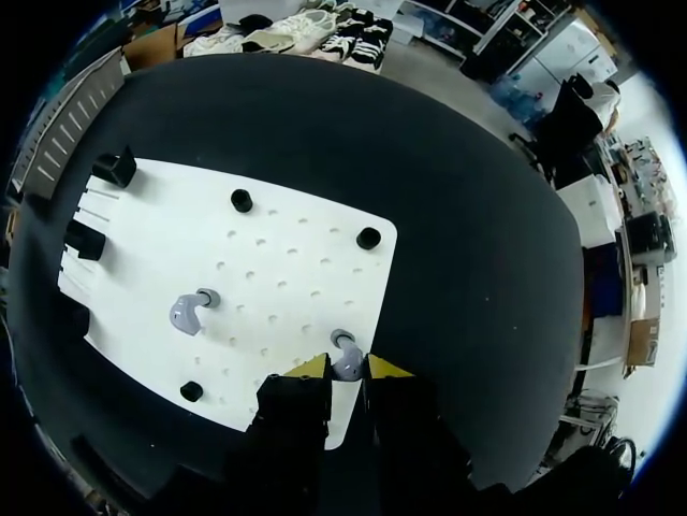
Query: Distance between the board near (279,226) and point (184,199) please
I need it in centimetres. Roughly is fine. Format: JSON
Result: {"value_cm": 7}
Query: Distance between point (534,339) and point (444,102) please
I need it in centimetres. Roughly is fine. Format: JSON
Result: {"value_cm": 188}
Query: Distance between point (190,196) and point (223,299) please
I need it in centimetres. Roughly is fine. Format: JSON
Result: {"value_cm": 7}
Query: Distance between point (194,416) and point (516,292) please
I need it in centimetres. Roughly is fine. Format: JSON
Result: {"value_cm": 29}
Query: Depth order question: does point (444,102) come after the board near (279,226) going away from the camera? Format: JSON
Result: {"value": true}
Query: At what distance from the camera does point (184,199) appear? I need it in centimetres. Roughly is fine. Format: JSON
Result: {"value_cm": 12}
